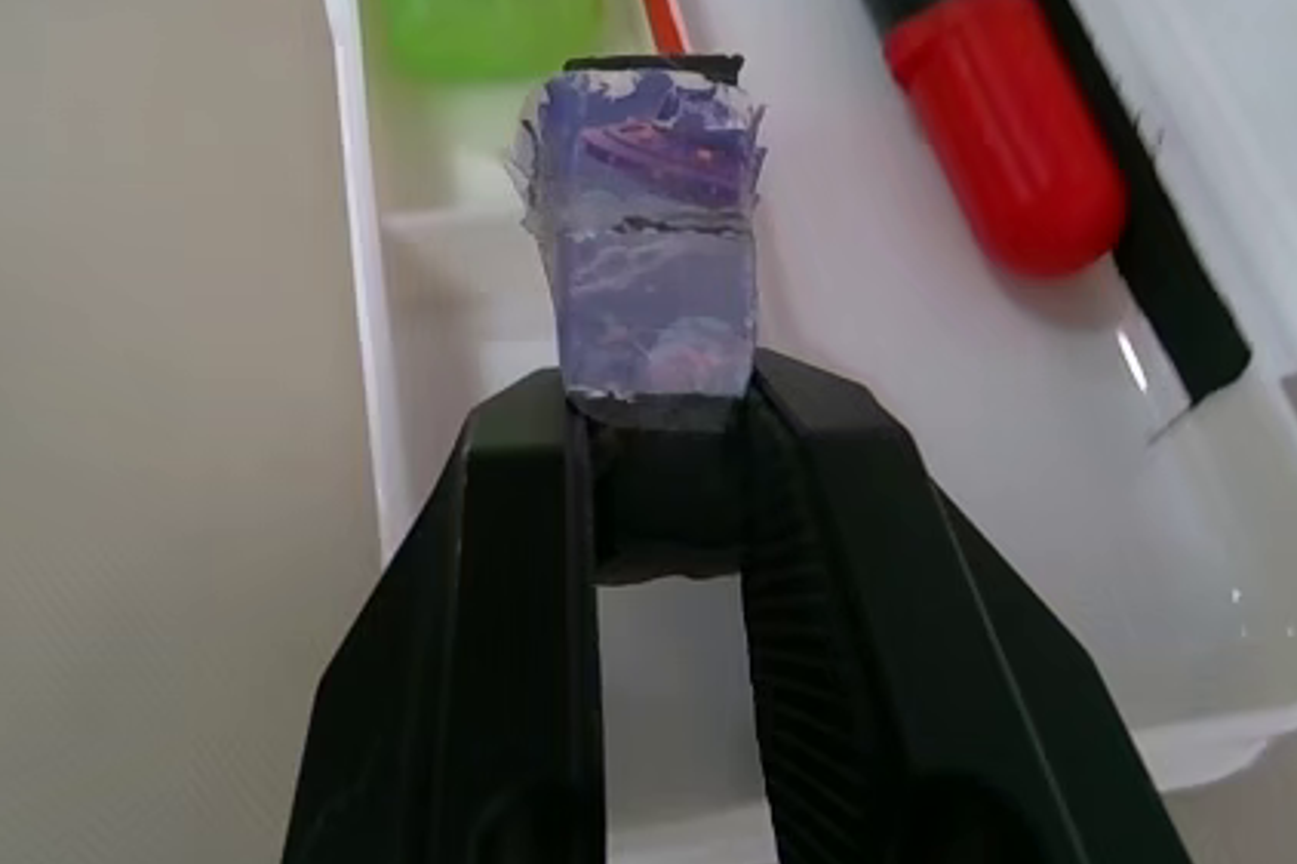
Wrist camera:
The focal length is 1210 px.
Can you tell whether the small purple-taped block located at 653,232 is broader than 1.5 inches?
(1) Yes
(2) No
(2)
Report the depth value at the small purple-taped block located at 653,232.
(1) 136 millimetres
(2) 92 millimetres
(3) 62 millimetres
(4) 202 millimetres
(2)
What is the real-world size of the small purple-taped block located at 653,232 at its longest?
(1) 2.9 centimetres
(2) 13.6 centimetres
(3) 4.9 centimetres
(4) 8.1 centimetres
(1)
